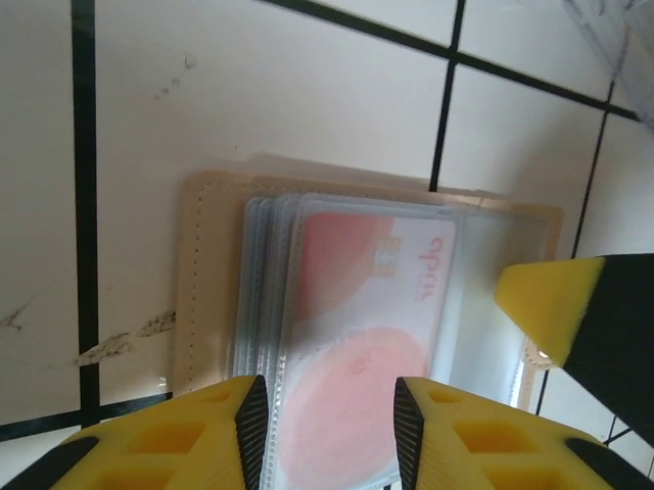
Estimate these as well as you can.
Q1. Can you tell me whether the point at (304, 65) or the point at (545, 98) is closer to the camera?
A1. The point at (304, 65) sits closer.

Q2. How much distance separates the camera from the point at (263, 47)?
A2. Approximately 0.095 m.

Q3. What is the direct line distance between the point at (218, 263) and the point at (263, 47)?
A3. Approximately 0.053 m.

